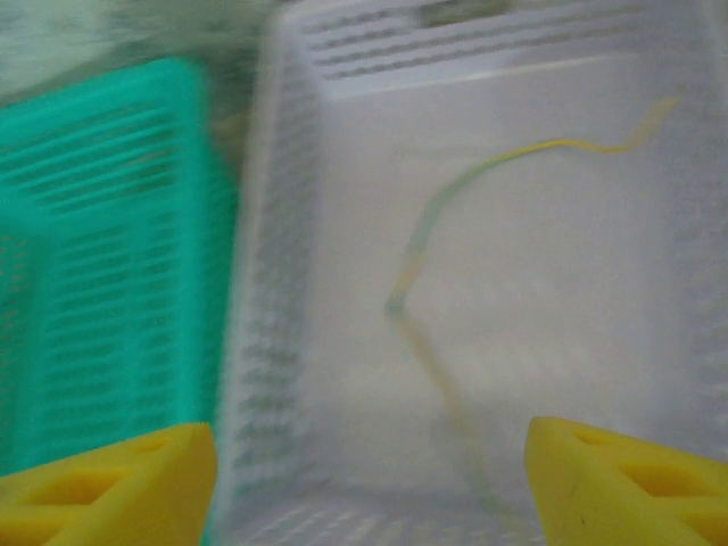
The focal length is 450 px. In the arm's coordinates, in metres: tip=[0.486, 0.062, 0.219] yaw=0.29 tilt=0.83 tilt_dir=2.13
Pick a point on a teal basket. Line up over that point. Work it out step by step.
Teal basket: at (120, 199)
Where the gripper would land: (460, 436)
Offset right in the picture ~ -0.279 m
Offset up in the picture ~ 0.201 m
Picture right, in the arm's axes = (cos(yaw), sin(yaw)) = (cos(0.29), sin(0.29)) = (0.958, 0.286)
Picture up, in the arm's axes = (-sin(yaw), cos(yaw)) = (-0.286, 0.958)
Move = offset right * picture right + offset up * picture up = -0.279 * (0.958, 0.286) + 0.201 * (-0.286, 0.958) = (-0.325, 0.113) m
New position = tip + move = (0.486, 0.062) + (-0.325, 0.113) = (0.161, 0.175) m
Distance to move = sqrt((-0.325)**2 + 0.113**2) = 0.344 m
Lined up before moving (within 0.02 m)? 0.344 >= 0.02, so no
